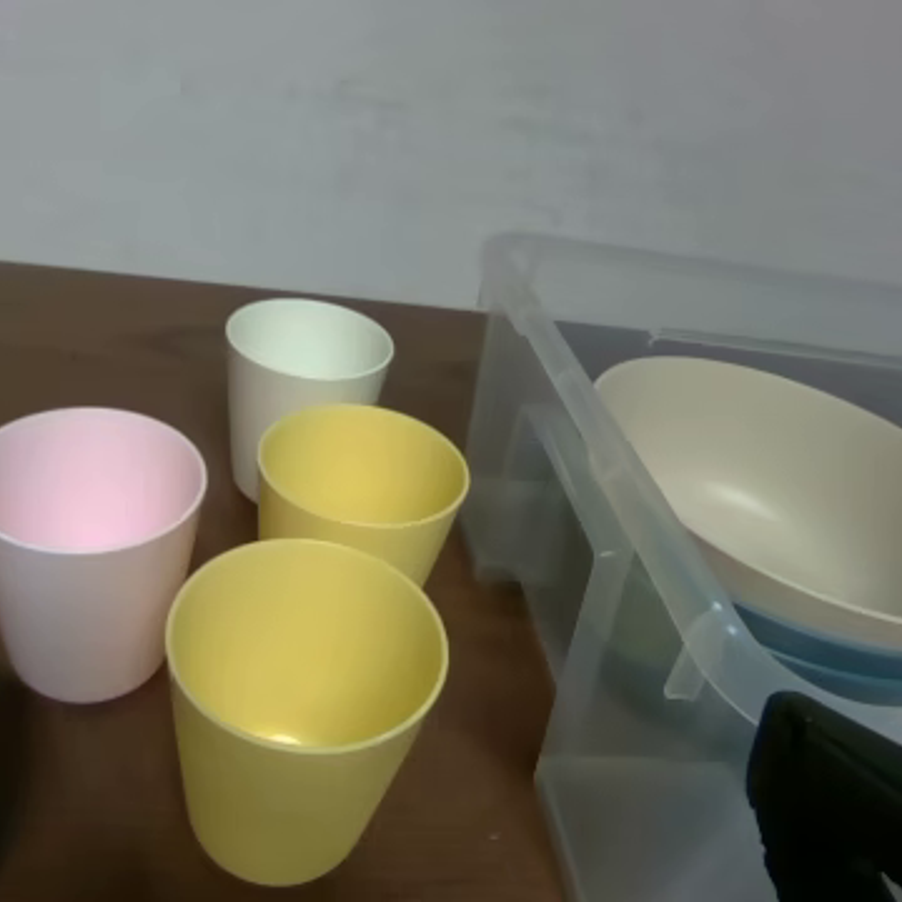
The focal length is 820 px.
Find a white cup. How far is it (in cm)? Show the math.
Location: (309, 349)
Opposite edges: (231, 400), (376, 395)
Size in the image = √((376 - 231)² + (400 - 395)²) = 145 px
Real size ≈ 6.4 cm
Distance from the camera = focal length × real size / size in the image = 820 × 6.4 / 145 = 36.2 cm
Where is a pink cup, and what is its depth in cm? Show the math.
Location: (81, 479)
Opposite edges: (62, 409), (140, 681)
Size in the image = √((140 - 62)² + (681 - 409)²) = 283 px
Real size ≈ 9.8 cm
Distance from the camera = focal length × real size / size in the image = 820 × 9.8 / 283 = 28.4 cm
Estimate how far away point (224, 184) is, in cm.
55.7
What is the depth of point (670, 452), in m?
0.37
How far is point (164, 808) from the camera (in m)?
0.26
